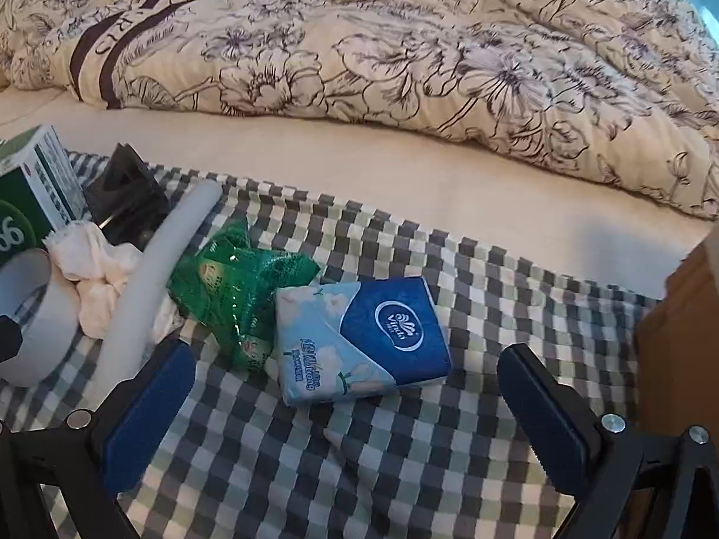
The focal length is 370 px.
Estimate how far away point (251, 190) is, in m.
0.248
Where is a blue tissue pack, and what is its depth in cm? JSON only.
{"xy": [350, 338], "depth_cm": 15.0}
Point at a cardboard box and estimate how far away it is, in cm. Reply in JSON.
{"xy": [42, 200], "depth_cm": 16.5}
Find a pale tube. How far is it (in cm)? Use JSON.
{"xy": [128, 340], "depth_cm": 14.5}
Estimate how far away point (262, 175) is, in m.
0.277
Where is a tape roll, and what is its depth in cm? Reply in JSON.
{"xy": [49, 332], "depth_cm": 13.6}
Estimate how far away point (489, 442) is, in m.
0.136
